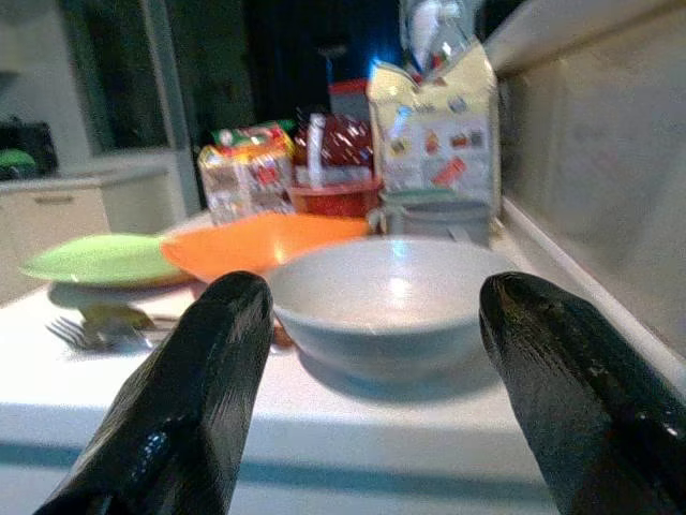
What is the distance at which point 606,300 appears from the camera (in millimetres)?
289

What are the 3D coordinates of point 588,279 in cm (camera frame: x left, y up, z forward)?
(-18.3, -2.1, 32.2)

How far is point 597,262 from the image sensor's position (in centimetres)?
31.2

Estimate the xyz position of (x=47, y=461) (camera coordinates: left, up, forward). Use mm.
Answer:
(217, -154, 314)

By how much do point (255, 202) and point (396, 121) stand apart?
270 mm

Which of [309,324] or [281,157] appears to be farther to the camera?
[281,157]

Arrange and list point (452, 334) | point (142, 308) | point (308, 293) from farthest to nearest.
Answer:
point (142, 308)
point (308, 293)
point (452, 334)

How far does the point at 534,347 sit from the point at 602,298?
0.847ft

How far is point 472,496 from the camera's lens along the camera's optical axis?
26.0cm

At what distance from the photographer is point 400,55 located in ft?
2.459

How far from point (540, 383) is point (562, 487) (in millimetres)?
17

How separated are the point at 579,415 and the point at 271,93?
0.815 m

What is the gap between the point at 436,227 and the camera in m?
0.365

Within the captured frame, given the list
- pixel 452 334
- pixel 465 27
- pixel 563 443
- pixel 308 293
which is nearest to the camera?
pixel 563 443

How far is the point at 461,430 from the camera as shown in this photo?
234 millimetres

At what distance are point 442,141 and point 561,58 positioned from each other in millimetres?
182

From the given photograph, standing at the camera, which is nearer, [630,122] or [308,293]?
[630,122]

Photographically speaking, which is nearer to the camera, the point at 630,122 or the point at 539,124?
the point at 630,122

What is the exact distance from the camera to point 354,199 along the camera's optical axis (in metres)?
0.541

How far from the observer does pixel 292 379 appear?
11.25 inches

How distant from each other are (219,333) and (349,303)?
26.2cm

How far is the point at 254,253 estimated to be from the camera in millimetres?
493

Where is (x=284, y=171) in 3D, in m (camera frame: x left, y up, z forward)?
(0.093, 0.125, 0.675)
